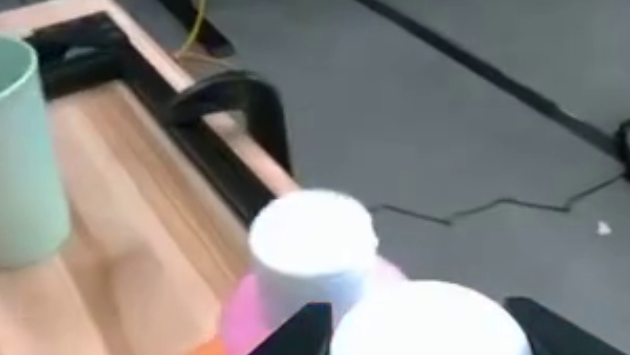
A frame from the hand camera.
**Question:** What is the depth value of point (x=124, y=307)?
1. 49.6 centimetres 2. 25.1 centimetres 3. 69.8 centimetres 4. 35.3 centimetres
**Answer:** 4.

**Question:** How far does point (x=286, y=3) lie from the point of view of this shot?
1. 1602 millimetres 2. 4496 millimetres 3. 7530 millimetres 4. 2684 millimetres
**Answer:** 4.

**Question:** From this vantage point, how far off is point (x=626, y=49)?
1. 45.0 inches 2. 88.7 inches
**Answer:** 2.

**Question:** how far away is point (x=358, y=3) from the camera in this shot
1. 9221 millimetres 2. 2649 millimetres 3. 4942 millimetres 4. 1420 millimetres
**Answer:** 2.

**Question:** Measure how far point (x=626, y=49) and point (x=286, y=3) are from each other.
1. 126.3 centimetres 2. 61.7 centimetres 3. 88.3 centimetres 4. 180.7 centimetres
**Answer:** 1.

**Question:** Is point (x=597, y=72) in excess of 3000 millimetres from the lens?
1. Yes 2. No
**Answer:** 2.

